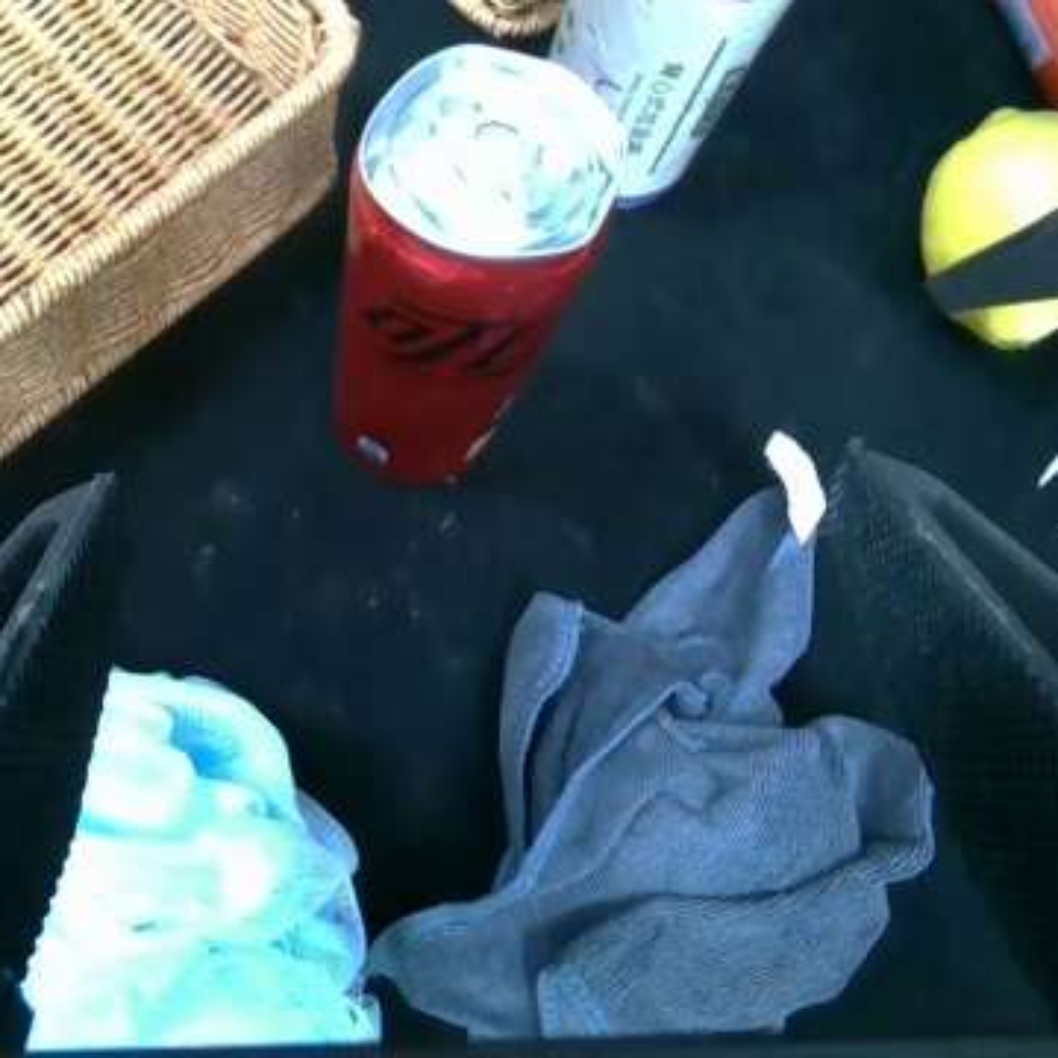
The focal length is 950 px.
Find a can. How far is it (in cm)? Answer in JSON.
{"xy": [489, 157], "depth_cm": 19.3}
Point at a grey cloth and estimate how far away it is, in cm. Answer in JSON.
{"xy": [718, 833], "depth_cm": 26.0}
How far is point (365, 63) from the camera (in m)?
0.369
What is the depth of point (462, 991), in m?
0.277
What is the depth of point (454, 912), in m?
0.263
